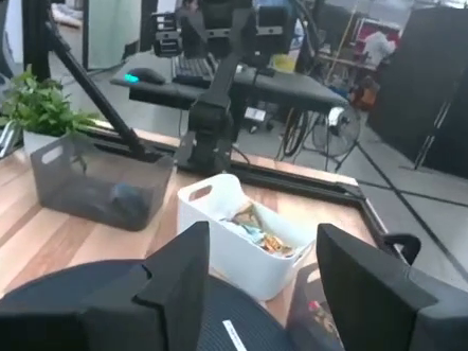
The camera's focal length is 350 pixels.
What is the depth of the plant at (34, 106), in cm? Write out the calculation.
Physical span: about 13.3 cm
Opposite edges: (8, 95), (80, 128)
Span in pixels = sqrt((80 - 8)^2 + (128 - 95)^2) = 79 px
Depth = focal length * physical span / span in pixels = 350 * 13.3 / 79 = 58.9 cm
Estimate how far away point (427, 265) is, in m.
2.258
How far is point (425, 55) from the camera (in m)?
3.775
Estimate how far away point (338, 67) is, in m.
4.669
